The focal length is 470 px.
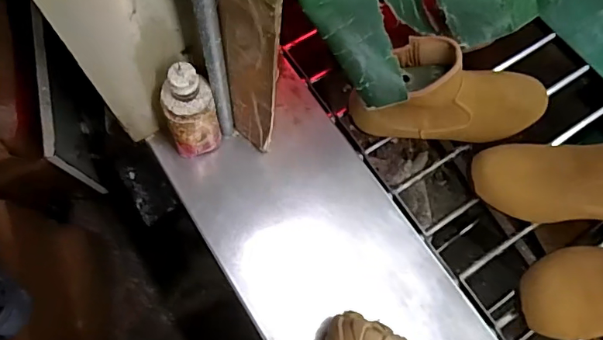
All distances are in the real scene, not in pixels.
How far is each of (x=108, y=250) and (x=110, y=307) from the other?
0.461ft

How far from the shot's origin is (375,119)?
2.191 feet

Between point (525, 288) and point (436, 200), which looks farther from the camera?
point (436, 200)

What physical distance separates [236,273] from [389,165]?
0.426 meters

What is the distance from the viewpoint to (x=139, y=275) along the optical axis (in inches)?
49.25

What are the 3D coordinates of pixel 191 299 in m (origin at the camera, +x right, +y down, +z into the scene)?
(-0.304, 0.347, 1.298)

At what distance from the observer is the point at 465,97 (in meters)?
0.664

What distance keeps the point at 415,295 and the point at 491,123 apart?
10.22 inches

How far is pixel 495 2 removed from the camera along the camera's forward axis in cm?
60.9

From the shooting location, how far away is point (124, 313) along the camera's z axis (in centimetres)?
121.8

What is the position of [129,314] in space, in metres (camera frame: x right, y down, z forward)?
(-0.446, 0.370, 1.225)

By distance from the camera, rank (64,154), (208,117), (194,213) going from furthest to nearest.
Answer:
(64,154), (194,213), (208,117)

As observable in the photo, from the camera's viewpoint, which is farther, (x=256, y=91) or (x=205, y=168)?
(x=205, y=168)

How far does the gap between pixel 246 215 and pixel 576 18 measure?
2.280 ft

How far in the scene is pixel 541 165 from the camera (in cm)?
63.2

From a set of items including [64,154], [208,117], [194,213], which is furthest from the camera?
[64,154]

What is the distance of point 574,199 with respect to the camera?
63.6 centimetres

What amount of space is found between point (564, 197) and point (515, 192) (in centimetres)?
5.8

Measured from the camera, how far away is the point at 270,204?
24.81 inches

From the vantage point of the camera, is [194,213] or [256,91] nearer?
[256,91]

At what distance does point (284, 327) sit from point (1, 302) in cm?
60.3

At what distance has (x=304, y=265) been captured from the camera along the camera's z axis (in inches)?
24.77

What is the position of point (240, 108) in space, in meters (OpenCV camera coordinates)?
(-0.077, -0.078, 0.578)
